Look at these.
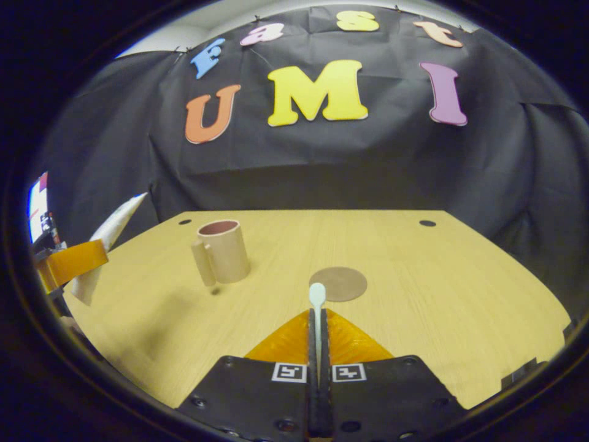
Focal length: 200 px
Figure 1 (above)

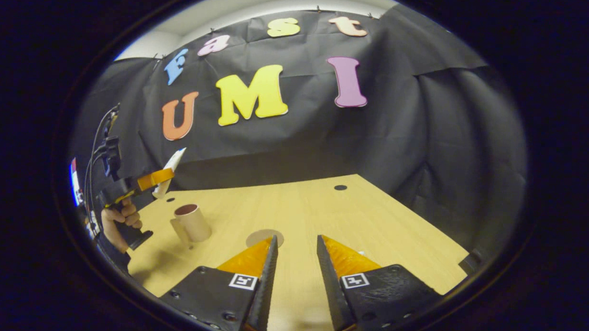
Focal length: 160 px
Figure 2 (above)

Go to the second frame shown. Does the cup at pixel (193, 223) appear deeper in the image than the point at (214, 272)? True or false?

True

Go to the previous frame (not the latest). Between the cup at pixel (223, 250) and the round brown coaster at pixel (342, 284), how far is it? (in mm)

Around 207 millimetres.

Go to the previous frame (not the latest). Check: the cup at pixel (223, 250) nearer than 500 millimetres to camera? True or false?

True

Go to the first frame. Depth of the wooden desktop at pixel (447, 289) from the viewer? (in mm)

About 242 millimetres from the camera.

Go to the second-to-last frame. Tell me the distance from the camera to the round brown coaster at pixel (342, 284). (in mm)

The round brown coaster at pixel (342, 284) sits about 311 millimetres away.

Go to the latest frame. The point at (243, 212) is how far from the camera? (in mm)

About 519 millimetres.

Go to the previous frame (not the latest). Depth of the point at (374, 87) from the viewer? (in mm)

The depth is 538 millimetres.

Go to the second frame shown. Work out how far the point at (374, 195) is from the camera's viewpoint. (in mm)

Roughly 538 millimetres from the viewpoint.

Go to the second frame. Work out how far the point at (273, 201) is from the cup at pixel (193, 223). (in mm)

I get 327 millimetres.

